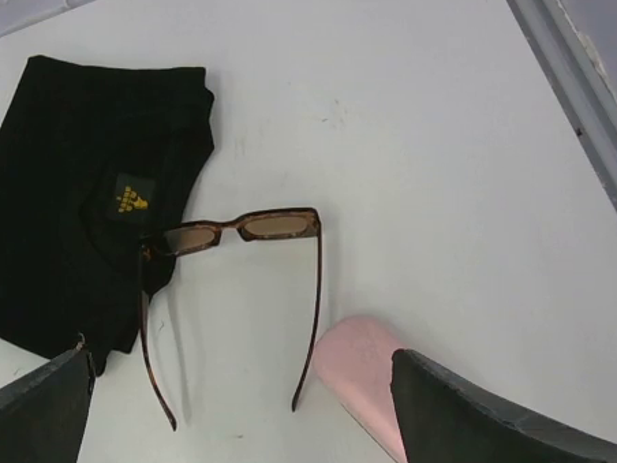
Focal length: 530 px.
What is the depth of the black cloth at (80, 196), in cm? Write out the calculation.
True size ≈ 27.6 cm
Edges: (19, 346), (133, 69)
Apparent size = √((133 − 19)² + (346 − 69)²) = 300 px
Depth = focal length × true size / apparent size = 530 × 27.6 / 300 = 48.8 cm
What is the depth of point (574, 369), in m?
0.37
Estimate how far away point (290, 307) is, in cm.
42.5
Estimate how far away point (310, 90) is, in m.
0.48
